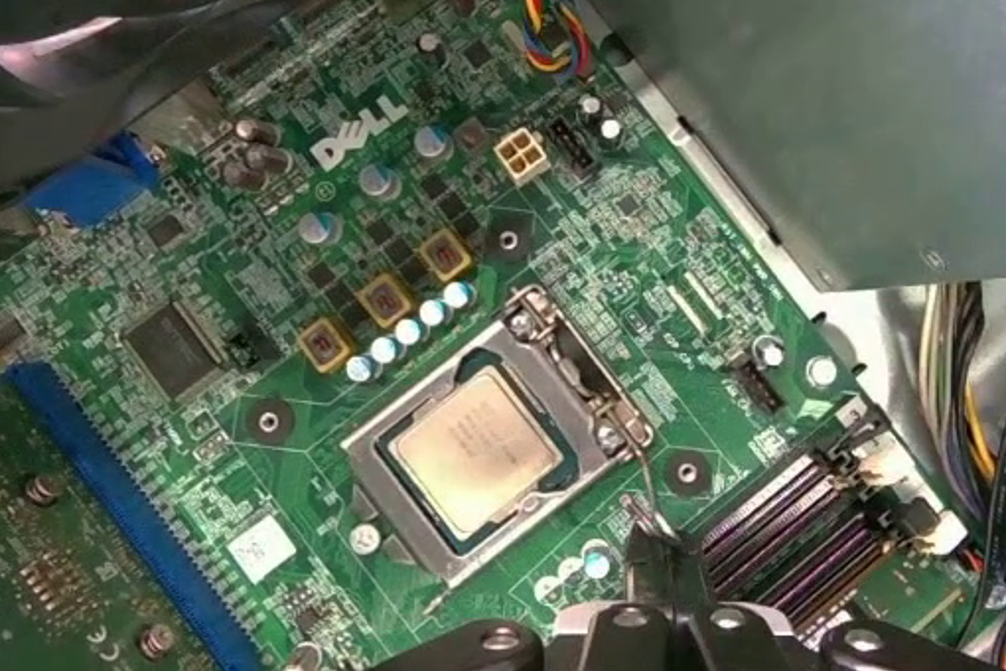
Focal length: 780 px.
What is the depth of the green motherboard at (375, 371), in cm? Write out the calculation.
Physical span ≈ 16.0 cm
Opposite edges: (172, 531), (670, 140)
Apparent span = √((670 - 172)² + (531 - 140)²) = 633 px
Distance = focal length × physical span / apparent span = 780 × 16.0 / 633 = 19.7 cm
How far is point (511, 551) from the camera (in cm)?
19.6
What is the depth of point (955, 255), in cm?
13.3
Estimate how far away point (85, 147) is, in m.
0.146
